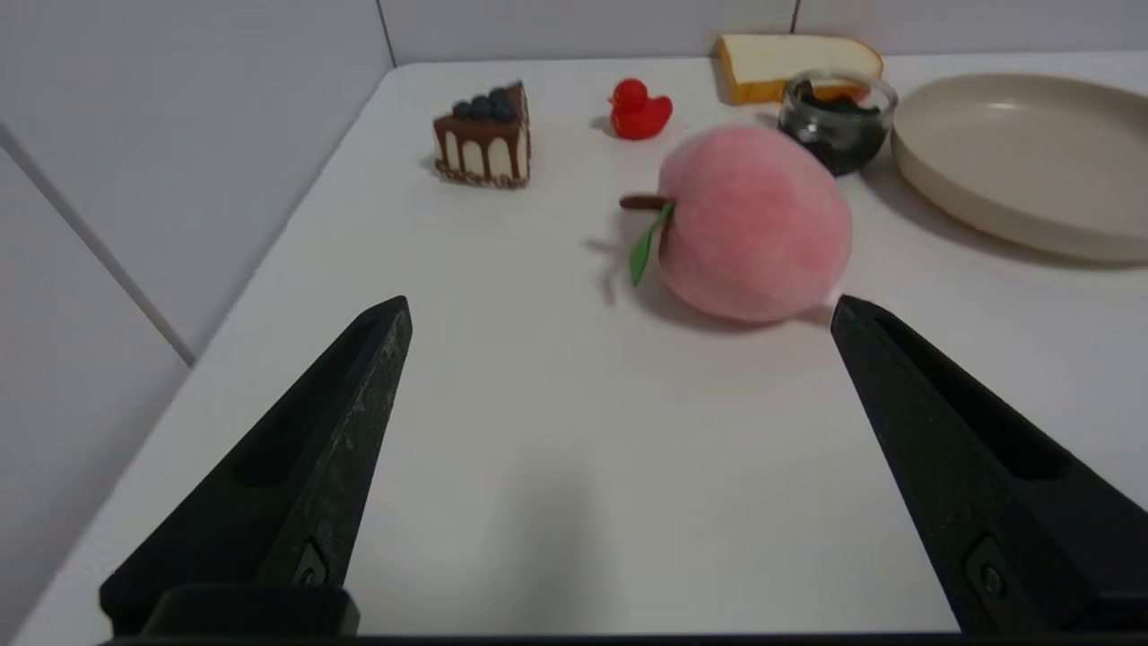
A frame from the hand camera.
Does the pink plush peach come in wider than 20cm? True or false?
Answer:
false
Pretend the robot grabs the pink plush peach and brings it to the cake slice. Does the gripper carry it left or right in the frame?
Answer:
left
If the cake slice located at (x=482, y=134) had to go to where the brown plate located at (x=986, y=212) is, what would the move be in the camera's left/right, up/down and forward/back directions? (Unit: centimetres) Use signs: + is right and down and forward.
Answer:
+32, +7, -6
